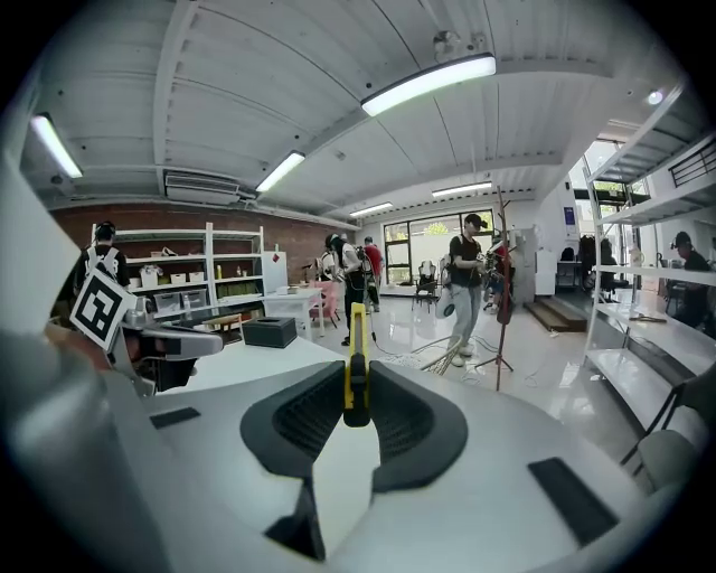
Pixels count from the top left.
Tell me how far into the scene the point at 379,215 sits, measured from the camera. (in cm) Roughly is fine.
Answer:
506
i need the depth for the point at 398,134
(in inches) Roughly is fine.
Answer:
75
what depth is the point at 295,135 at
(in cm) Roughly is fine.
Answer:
180
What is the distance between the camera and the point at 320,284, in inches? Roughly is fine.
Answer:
130
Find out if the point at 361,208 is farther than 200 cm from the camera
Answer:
Yes
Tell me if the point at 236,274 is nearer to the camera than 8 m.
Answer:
Yes
